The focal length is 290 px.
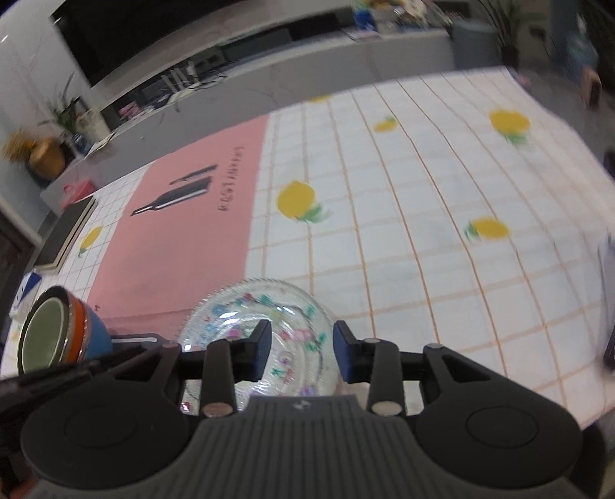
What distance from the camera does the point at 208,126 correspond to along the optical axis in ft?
4.678

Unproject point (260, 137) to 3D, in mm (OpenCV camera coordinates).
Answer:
(-74, -209, 462)

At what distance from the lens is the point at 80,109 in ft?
4.471

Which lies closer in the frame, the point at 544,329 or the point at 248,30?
the point at 544,329

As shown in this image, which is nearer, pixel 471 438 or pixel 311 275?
pixel 471 438

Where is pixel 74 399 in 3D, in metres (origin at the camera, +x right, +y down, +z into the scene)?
(-0.056, 0.034, 0.047)

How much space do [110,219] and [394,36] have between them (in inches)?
56.96

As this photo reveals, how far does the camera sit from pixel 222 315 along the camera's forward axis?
0.779 feet

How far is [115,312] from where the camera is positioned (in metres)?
0.316

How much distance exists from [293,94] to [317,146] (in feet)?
3.807

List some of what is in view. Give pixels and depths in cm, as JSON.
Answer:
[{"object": "lemon-print checked cloth", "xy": [403, 249], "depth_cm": 25.2}, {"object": "black book", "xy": [65, 234], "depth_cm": 48.0}]

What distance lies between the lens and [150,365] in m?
0.077

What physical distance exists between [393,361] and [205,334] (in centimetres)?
17.6

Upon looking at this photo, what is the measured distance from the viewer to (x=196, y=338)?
0.211 m

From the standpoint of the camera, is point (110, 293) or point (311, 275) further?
point (110, 293)

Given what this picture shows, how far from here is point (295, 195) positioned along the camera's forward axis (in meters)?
0.340

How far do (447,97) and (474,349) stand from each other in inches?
16.64

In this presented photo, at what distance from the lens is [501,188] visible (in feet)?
0.847
